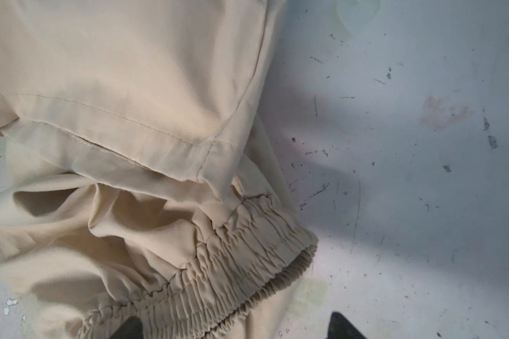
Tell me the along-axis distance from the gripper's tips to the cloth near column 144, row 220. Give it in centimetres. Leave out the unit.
7.7
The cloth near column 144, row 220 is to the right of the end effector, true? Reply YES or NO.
NO
